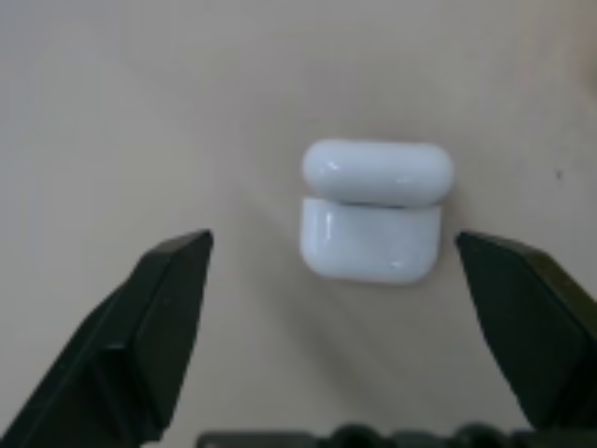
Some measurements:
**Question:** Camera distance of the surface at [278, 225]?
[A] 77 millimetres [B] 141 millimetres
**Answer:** [B] 141 millimetres

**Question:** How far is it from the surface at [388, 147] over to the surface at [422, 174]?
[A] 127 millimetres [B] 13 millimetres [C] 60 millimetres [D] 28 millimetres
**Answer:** [B] 13 millimetres

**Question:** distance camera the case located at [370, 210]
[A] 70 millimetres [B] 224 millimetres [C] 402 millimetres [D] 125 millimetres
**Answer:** [D] 125 millimetres

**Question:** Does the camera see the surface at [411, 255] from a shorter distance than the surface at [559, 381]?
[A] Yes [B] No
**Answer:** [B] No

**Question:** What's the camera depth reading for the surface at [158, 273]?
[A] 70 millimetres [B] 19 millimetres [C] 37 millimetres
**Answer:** [A] 70 millimetres

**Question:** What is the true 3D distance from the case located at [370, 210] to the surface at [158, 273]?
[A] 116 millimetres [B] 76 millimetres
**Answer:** [B] 76 millimetres

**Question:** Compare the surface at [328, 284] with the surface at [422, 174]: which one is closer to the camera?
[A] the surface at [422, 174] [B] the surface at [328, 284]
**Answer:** [A] the surface at [422, 174]

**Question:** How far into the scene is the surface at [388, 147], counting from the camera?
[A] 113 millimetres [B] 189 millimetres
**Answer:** [A] 113 millimetres

